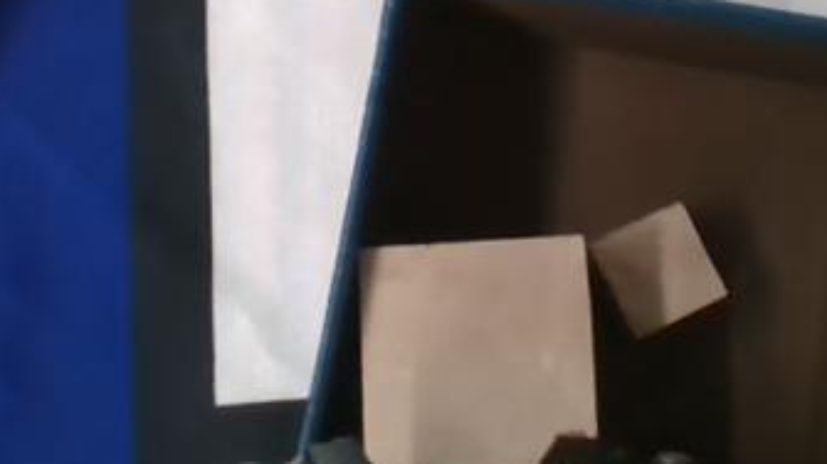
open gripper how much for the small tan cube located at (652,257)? about 2.9 centimetres
